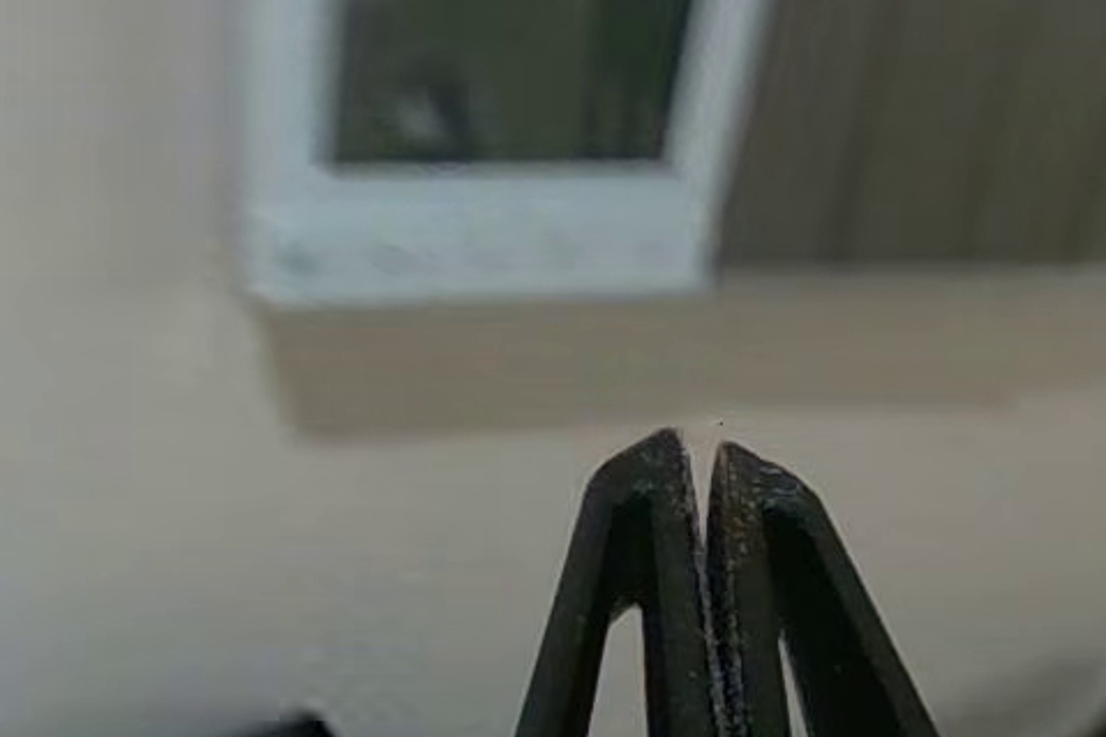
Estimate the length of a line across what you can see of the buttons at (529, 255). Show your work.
True size ≈ 8.2 cm
Edges: (256, 263), (702, 250)
Size in pixels = √((702 − 256)² + (263 − 250)²) = 446 px
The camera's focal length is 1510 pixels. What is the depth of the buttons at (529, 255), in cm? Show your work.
Distance from the camera = focal length × true size ÷ size in pixels = 1510 × 8.2 ÷ 446 = 27.8 cm
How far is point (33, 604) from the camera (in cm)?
30.7
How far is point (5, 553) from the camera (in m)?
0.297
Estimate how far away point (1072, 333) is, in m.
0.352
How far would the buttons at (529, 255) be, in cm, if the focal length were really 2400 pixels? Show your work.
Distance from the camera = focal length × true size ÷ size in pixels = 2400 × 8.2 ÷ 446 = 44.1 cm
